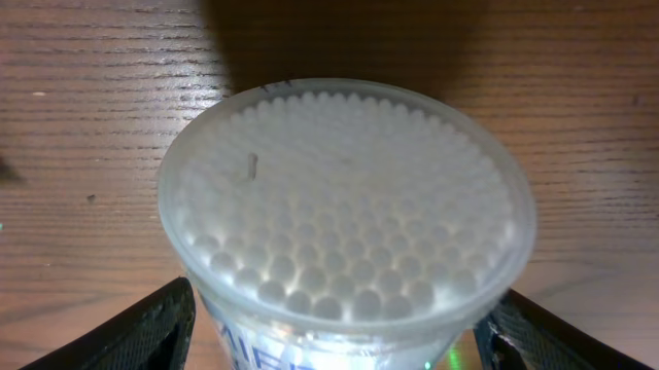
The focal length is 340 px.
The surface at [522, 290] has a depth from the camera of 20.1 cm.
The Euclidean distance from the surface at [524, 99] to the surface at [337, 33] measures 7.0 cm.
The direct distance between the surface at [80, 118] and the surface at [116, 31] works out to 3.5 cm.
Relative to the camera, the surface at [80, 118] sits at a depth of 10.8 cm.
The distance from the camera to the surface at [584, 89] is 11.5 cm.
Depth-wise, of the surface at [524, 99] and the surface at [116, 31], the nearer is the surface at [116, 31].
The z-distance from the camera to the surface at [336, 44] is 9.9 cm.
The z-distance from the camera to the surface at [337, 33] is 9.7 cm.
